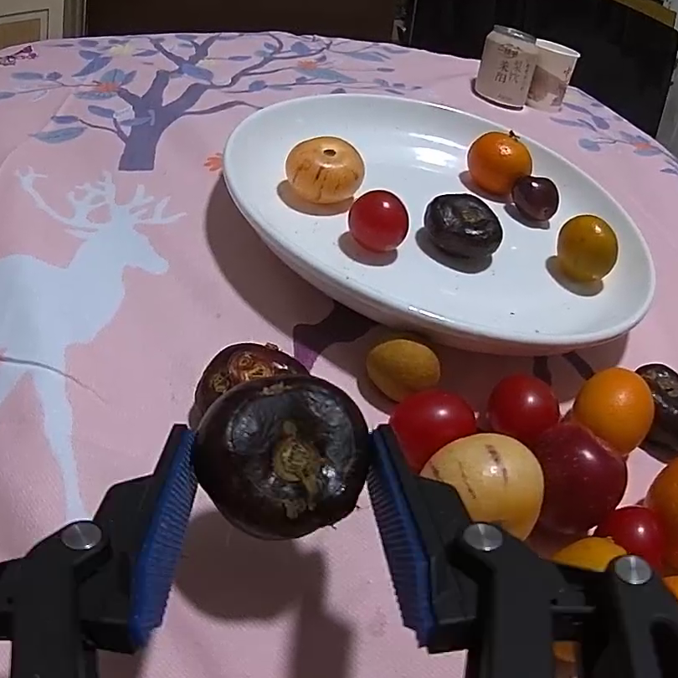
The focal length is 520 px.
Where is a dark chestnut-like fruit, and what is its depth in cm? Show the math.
Pixel: (280, 447)
Edge pixels: (281, 377), (281, 538)
Size in pixels = 538 - 377 = 161 px
Real size: about 3.6 cm
Depth = focal length * real size / size in pixels = 520 * 3.6 / 161 = 11.6 cm
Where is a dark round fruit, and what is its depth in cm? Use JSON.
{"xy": [462, 223], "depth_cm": 24.7}
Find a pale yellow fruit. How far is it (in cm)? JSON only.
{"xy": [495, 473], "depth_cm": 13.1}
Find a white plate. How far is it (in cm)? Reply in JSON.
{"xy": [513, 307], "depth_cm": 23.7}
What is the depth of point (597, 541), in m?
0.12
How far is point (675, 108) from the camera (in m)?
1.33
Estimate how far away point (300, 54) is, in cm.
55.4
